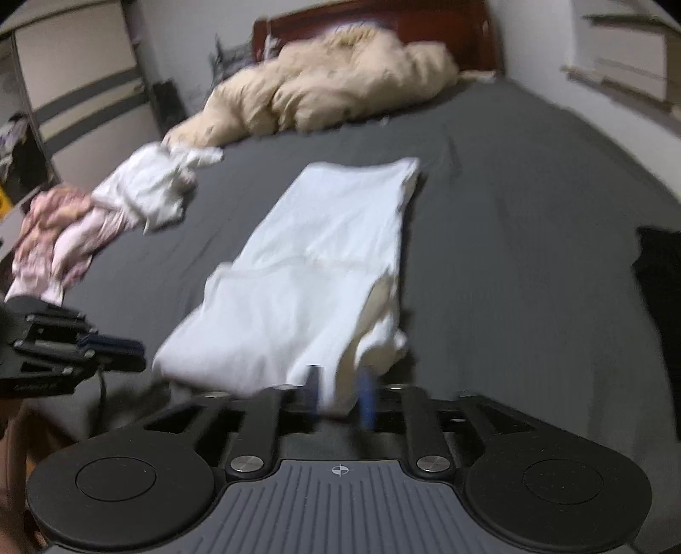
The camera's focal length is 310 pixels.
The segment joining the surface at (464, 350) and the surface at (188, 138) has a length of 95.1 cm.
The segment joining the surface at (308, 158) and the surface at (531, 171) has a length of 40.7 cm.
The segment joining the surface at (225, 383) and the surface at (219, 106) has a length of 90.5 cm.
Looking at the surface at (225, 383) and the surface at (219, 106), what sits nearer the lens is the surface at (225, 383).
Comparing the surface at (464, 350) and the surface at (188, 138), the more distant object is the surface at (188, 138).
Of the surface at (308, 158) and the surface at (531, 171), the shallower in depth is the surface at (531, 171).
